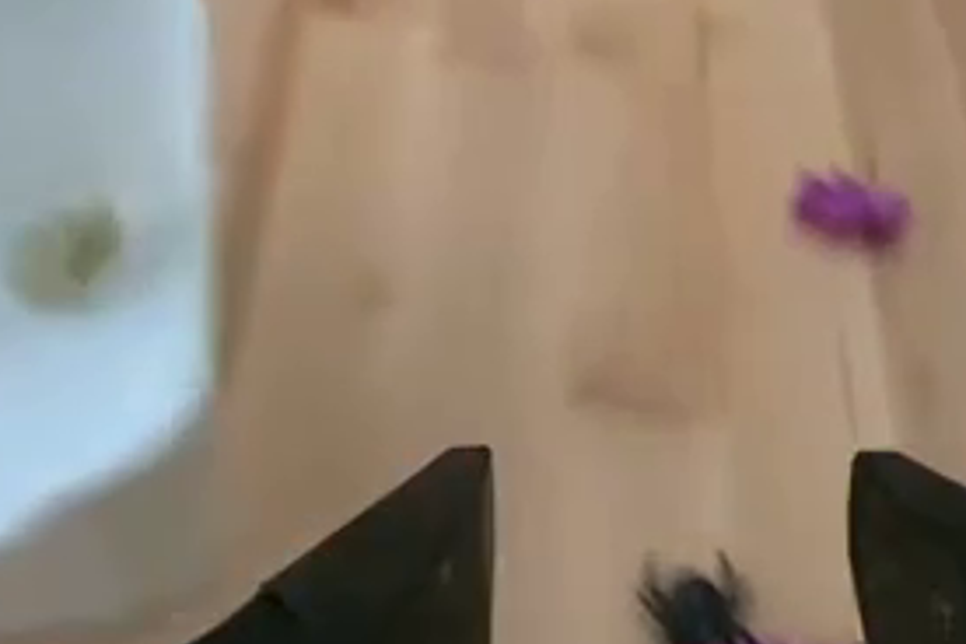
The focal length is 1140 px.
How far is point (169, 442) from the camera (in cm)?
19.4
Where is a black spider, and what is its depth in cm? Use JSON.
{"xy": [691, 603], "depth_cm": 26.9}
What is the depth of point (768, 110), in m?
0.37
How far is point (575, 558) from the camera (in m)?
0.28
